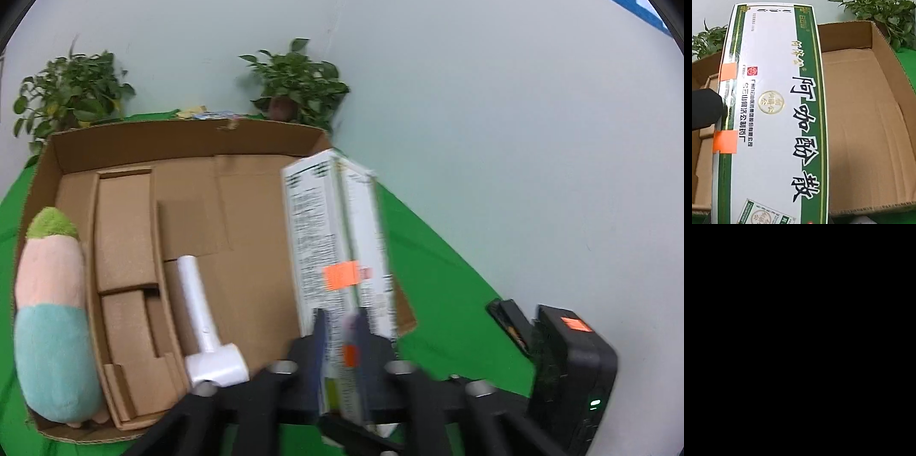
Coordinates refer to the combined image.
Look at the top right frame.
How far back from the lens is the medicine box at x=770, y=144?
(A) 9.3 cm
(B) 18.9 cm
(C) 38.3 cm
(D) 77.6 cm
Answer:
A
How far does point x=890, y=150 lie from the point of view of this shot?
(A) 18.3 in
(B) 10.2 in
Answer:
B
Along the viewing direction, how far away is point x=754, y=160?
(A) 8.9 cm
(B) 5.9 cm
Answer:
A
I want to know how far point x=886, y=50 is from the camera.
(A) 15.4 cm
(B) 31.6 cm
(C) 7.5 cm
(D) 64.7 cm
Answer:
B
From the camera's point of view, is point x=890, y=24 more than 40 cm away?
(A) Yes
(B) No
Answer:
A
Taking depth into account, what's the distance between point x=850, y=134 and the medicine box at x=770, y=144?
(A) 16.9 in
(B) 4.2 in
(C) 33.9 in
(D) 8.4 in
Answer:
D
